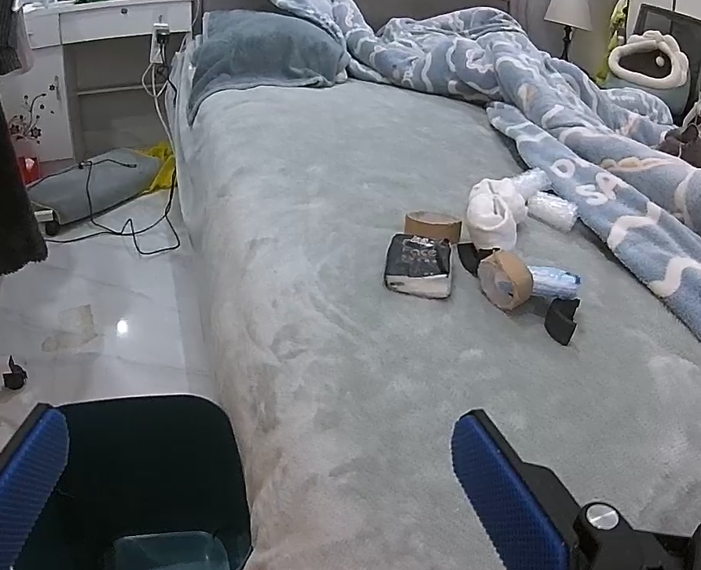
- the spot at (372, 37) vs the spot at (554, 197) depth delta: 70.7 cm
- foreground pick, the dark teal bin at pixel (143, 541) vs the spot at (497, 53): the dark teal bin at pixel (143, 541)
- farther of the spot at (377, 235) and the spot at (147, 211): the spot at (147, 211)
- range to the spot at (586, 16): 207.4 cm
